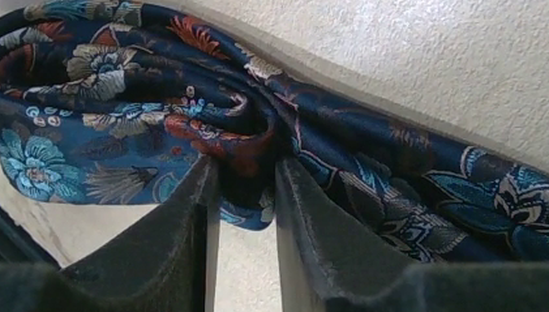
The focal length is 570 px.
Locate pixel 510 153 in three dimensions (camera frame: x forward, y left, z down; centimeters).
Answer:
(11.4, -4.7, -0.1)

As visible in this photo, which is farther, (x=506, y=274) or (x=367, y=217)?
(x=367, y=217)

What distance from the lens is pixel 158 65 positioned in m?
0.14

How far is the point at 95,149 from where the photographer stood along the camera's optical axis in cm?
14.0

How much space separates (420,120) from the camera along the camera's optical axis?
12.5cm

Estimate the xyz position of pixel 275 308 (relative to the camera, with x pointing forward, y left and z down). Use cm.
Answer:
(19.6, 0.0, 5.1)

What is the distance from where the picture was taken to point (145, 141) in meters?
0.14

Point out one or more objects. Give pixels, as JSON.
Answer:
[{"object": "navy floral tie", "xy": [123, 114]}]

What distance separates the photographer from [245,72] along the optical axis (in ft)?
0.47

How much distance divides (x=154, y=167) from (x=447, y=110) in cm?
7.1

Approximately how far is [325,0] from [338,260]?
0.07 m

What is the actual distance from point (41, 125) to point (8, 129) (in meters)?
0.01

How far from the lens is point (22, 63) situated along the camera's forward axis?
14.9 centimetres

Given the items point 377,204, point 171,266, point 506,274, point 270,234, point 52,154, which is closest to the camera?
point 506,274

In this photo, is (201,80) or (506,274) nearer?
(506,274)

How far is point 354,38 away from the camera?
4.97 inches

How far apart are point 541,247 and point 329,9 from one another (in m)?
0.07

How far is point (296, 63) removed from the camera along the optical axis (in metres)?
0.14
